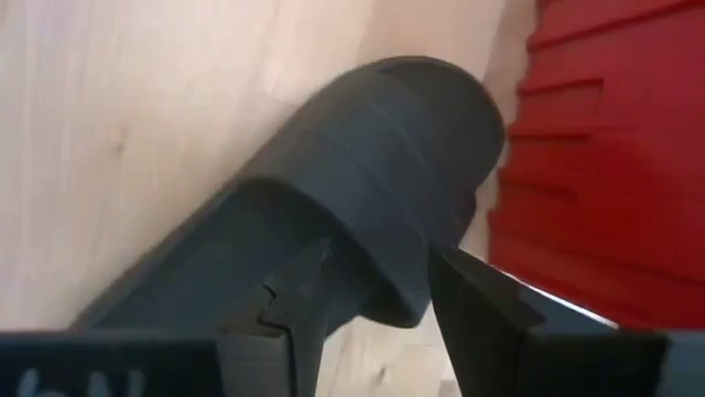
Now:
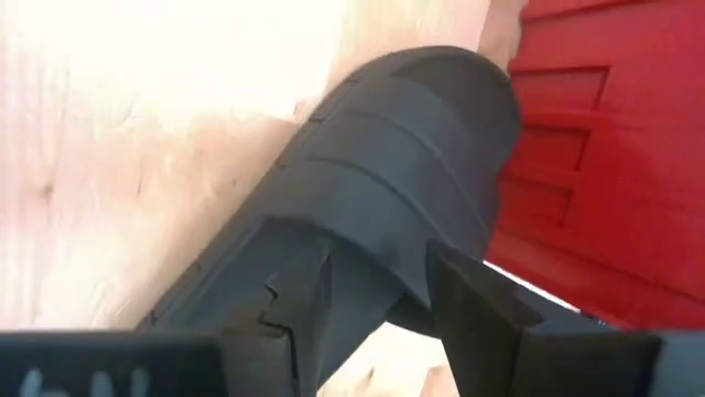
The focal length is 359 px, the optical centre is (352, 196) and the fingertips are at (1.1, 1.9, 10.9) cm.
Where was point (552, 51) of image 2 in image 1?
[555, 72]
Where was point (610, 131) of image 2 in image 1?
[607, 135]
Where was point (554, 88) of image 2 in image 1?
[557, 103]
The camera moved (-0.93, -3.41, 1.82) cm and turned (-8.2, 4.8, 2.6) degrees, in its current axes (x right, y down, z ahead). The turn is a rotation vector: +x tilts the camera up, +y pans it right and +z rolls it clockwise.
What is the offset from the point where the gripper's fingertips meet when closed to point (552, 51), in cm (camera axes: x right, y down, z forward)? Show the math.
In image 1: (555, 72)
Lens distortion: small
Corrected for the turn = (555, 72) rotated by (8.2, -4.8, -2.6) degrees = (521, 9)
Disparity in y = 9 - 51 = -42 px
Pixels from centre = 9 - 196 = -187 px
Depth = (focal length · move down - pixels from centre · move ahead) / disparity = (359 · (-3.41) - (-187) · 1.82) / (-42) = (-1224.19 - (-340.34)) / (-42) = -883.85 / (-42) = 21.0 cm
Right of the camera ≈ 11.8 cm
Down from the camera ≈ -8.6 cm
Offset = (right, down, depth) - fingertips = (11.8, -8.6, 21.0) - (1.1, 1.9, 10.9) = (10.7, -10.5, 10.1) cm
Is that point where the fingertips would close? no
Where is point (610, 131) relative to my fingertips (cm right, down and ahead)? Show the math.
In image 1: (607, 135)
Lens distortion: small
Corrected for the turn = (607, 135) rotated by (8.2, -4.8, -2.6) degrees = (568, 74)
Disparity in y = 74 - 131 = -57 px
Pixels from centre = 74 - 196 = -122 px
Depth = (focal length · move down - pixels from centre · move ahead) / disparity = (359 · (-3.41) - (-122) · 1.82) / (-57) = (-1224.19 - (-222.04)) / (-57) = -1002.15 / (-57) = 17.6 cm
Right of the camera ≈ 12.9 cm
Down from the camera ≈ -3.2 cm
Offset = (right, down, depth) - fingertips = (12.9, -3.2, 17.6) - (1.1, 1.9, 10.9) = (11.8, -5.1, 6.7) cm
Is that point where the fingertips would close? no
